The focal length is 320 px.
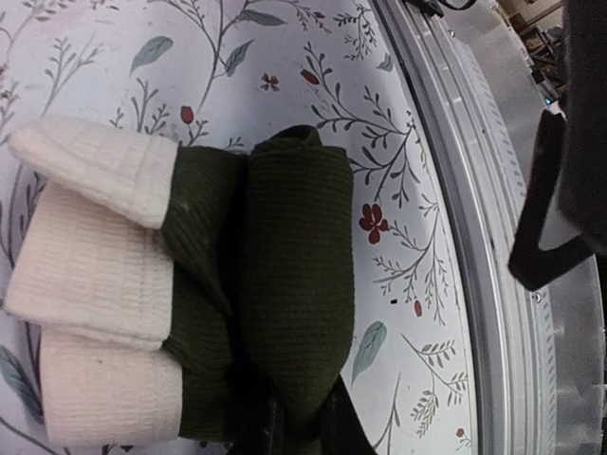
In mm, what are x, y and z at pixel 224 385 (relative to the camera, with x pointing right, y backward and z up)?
(-20, -75, -42)

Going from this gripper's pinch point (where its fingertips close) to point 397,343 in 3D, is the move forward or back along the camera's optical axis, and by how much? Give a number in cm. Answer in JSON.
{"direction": "forward", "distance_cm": 4.4}

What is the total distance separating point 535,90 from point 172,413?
28.02 inches

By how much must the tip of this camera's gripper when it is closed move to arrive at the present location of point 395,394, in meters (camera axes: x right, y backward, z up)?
(0.043, -0.036, -0.027)

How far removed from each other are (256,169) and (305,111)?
7.1 cm

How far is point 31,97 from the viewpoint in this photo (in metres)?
0.083

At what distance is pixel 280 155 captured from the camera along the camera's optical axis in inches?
3.44

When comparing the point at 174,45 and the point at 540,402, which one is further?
the point at 540,402

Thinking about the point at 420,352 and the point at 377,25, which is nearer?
the point at 420,352

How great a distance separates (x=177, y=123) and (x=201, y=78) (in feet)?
0.084

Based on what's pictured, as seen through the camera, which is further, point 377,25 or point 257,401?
point 377,25

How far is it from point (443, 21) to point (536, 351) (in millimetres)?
347

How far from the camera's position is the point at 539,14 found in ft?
7.255

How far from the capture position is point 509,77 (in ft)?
1.240

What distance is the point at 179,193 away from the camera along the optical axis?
69 mm

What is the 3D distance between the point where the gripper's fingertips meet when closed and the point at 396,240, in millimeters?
87

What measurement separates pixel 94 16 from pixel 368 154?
148mm

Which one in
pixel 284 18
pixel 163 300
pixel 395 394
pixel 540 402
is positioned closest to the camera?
pixel 163 300

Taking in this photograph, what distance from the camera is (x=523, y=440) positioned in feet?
0.598

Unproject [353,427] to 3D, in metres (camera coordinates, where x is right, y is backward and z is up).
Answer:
(0.012, -0.063, -0.047)

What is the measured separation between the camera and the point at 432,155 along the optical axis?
8.09 inches

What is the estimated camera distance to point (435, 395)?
0.143 metres

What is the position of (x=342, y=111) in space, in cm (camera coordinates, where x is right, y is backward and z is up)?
(2.2, -15.9, 5.7)

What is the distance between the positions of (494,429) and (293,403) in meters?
0.210

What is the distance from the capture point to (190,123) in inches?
4.49

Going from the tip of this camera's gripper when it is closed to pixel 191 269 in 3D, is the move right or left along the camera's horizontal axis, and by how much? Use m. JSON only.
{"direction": "left", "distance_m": 0.025}

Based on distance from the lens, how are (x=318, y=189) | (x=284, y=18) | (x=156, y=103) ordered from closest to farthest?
(x=318, y=189) < (x=156, y=103) < (x=284, y=18)
